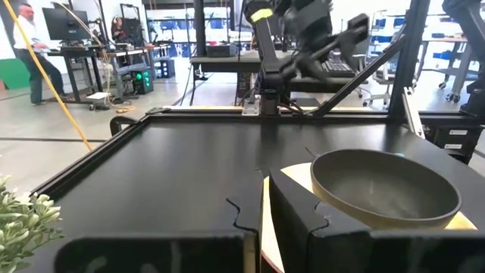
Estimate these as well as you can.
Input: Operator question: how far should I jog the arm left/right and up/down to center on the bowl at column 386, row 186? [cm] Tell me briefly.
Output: Translate 17.5 cm to the right and 11.3 cm down.
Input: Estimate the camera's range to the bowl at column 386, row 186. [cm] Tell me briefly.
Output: The camera is 32.0 cm from the bowl at column 386, row 186.
